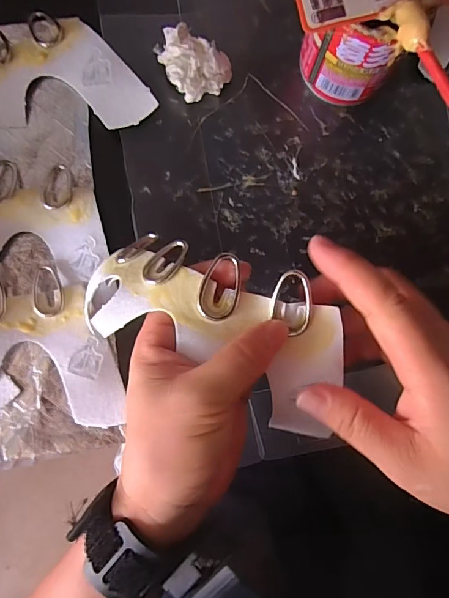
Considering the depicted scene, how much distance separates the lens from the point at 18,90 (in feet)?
0.911

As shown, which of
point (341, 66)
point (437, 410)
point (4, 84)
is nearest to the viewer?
point (437, 410)

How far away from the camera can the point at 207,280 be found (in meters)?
0.202

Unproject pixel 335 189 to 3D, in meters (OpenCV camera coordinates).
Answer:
(0.077, -0.076, 0.285)

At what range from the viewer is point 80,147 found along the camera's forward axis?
28.4cm

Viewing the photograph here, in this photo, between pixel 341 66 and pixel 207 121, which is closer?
pixel 341 66

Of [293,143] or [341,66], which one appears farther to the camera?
[293,143]

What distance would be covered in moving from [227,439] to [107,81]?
9.45 inches

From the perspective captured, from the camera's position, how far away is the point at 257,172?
28.4 centimetres

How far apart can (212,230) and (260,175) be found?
0.051m

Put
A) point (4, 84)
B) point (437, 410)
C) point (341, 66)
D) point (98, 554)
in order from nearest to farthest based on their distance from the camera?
point (437, 410) < point (98, 554) < point (341, 66) < point (4, 84)

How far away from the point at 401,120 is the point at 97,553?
0.319 metres

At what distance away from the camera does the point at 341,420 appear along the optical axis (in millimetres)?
183

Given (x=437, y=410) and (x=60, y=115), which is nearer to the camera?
(x=437, y=410)

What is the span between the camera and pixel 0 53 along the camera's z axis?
28.1 centimetres

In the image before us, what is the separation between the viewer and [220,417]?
0.179 m

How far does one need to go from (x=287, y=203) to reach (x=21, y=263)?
0.185m

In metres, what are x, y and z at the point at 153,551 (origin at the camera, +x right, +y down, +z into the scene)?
(-0.031, 0.111, 0.181)

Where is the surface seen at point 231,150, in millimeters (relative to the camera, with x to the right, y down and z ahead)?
(5, -103, 285)

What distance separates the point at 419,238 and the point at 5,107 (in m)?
0.297

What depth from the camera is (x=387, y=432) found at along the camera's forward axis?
0.577 feet

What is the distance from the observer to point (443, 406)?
15.9 centimetres

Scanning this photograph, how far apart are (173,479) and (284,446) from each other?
0.103 meters
